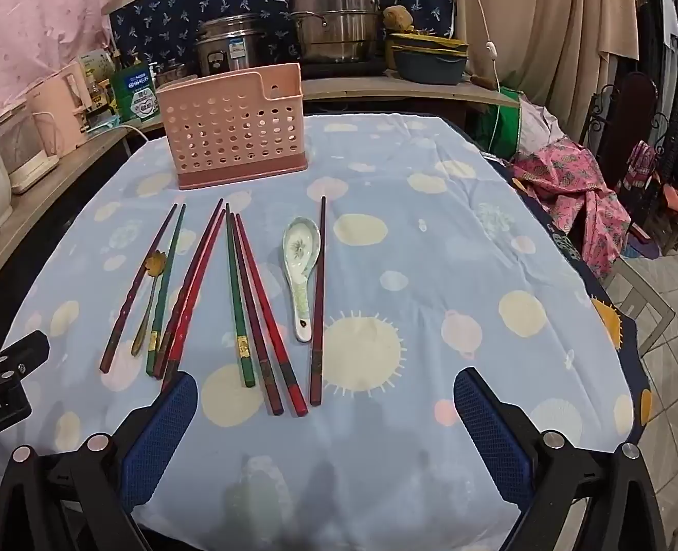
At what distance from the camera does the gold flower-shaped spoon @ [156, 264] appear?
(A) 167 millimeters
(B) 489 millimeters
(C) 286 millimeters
C
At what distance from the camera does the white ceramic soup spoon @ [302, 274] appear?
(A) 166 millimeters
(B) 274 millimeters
B
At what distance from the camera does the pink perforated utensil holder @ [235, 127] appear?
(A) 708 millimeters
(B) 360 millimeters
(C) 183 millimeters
B
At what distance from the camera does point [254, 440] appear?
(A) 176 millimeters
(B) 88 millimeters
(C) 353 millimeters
A
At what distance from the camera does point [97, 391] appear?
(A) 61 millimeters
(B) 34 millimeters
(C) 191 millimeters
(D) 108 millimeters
C
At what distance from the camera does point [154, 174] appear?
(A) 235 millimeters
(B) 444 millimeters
B
